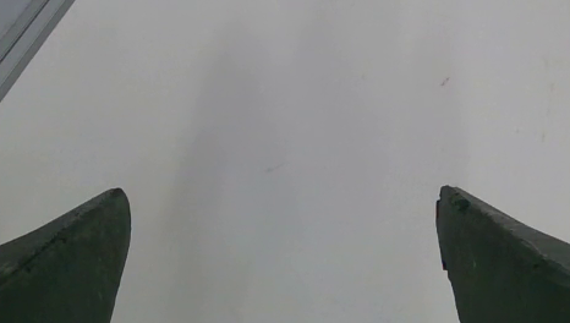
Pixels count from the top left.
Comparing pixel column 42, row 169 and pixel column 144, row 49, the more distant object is pixel column 144, row 49.
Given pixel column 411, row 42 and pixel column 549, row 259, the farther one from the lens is pixel column 411, row 42.
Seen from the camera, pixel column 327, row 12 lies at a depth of 33.0 centimetres.
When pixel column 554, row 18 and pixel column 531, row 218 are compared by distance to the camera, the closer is pixel column 531, row 218.
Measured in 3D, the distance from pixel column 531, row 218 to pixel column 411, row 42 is 12.5 centimetres.
